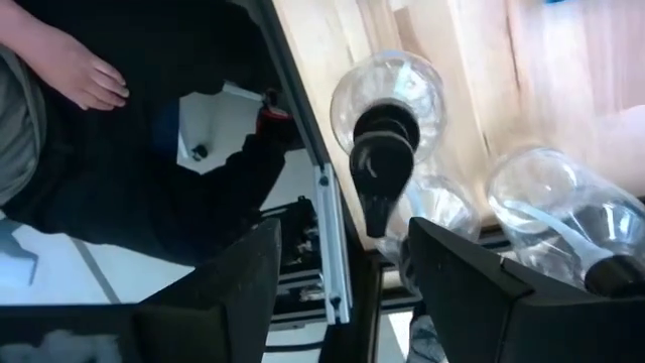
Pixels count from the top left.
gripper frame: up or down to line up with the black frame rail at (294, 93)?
Up

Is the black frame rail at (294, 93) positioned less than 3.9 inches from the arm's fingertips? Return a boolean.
False

